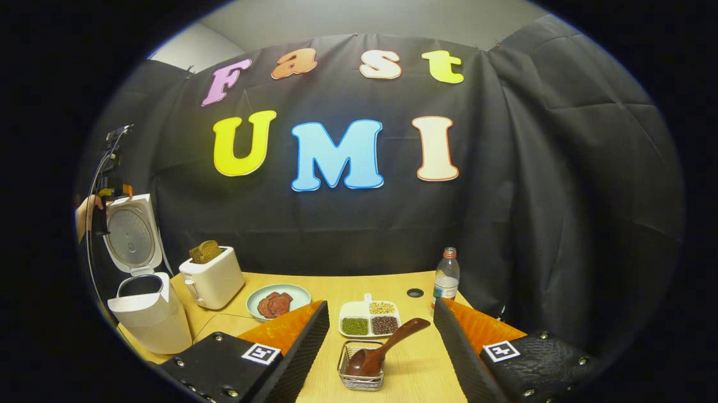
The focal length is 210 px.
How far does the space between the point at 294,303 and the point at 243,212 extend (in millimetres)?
486

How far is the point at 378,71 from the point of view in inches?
28.61

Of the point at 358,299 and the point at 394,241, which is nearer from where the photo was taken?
the point at 358,299

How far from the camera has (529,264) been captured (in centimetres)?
50.0

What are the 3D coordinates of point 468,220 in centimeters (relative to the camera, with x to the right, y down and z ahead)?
(44.5, 8.3, 74.3)

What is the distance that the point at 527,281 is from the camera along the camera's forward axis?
48.8 centimetres

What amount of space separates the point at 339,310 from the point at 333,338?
0.12 m

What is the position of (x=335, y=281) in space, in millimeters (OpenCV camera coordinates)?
(-86, 314, 662)

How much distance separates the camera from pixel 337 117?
736 millimetres

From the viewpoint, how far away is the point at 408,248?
0.77 metres

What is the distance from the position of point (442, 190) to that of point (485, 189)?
18.1 cm

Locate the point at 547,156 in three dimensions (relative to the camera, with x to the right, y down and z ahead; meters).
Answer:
(0.674, -0.208, 0.487)

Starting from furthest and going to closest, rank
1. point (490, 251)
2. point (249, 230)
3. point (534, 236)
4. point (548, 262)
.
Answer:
point (249, 230), point (490, 251), point (534, 236), point (548, 262)

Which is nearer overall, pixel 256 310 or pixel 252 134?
pixel 256 310

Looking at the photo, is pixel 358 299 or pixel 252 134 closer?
pixel 358 299

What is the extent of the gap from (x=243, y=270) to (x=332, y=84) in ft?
3.30

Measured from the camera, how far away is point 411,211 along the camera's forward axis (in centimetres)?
75.8

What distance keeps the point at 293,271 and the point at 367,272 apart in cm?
31.8

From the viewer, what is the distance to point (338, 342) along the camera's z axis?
13.89 inches

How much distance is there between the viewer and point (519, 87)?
0.56 meters

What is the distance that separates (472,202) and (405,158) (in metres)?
0.34

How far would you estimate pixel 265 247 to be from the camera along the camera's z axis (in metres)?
0.79

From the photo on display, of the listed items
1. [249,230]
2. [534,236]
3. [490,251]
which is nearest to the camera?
[534,236]
